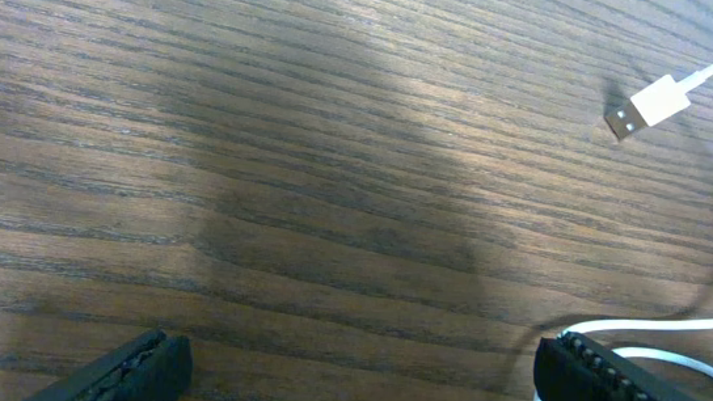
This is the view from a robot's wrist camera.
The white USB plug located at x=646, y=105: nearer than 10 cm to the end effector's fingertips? nope
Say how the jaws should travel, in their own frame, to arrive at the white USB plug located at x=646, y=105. 11.2 cm to the right, 3.5 cm up and 9.7 cm forward
